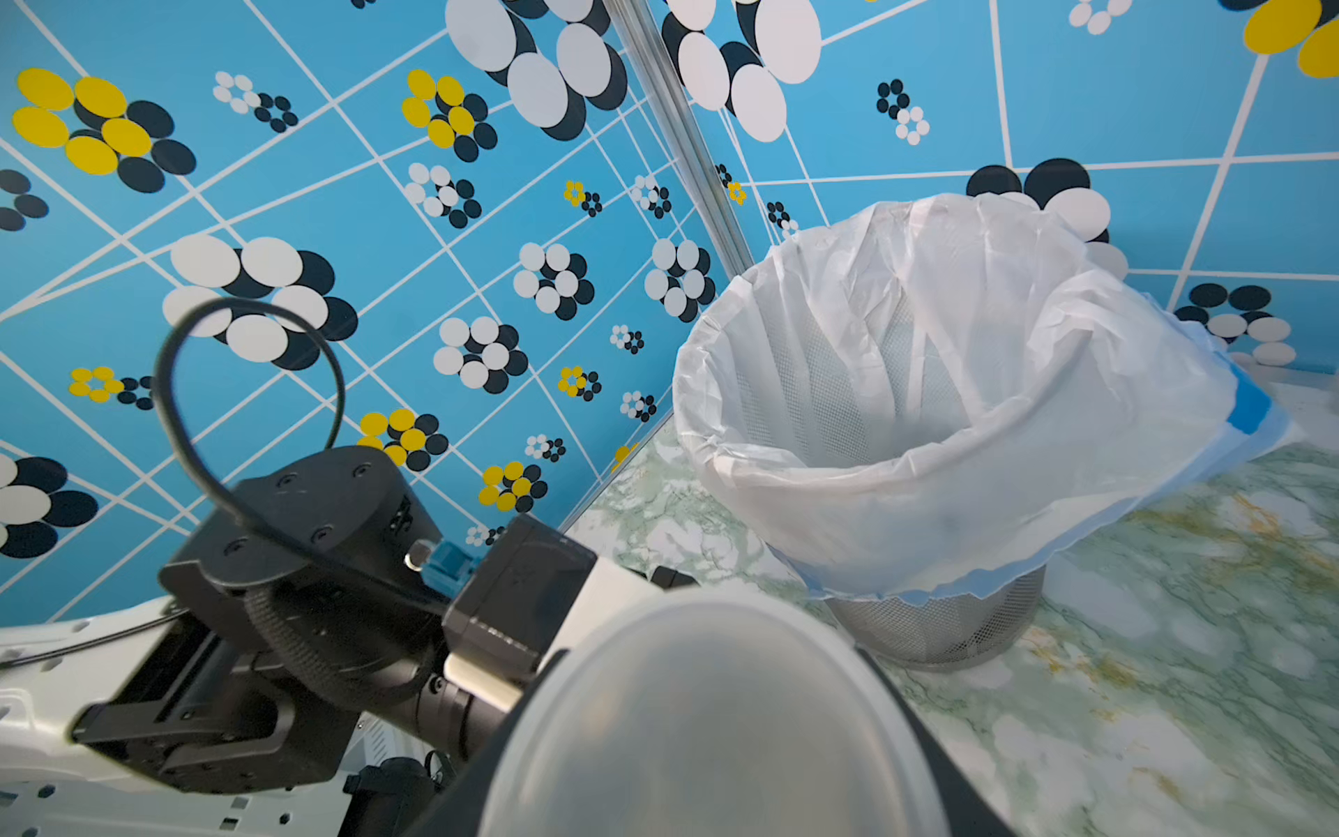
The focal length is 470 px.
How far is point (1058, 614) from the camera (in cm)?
36.4
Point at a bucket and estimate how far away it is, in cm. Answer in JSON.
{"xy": [905, 463], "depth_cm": 19.3}
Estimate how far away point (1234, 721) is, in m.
0.289
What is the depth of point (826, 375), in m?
0.411
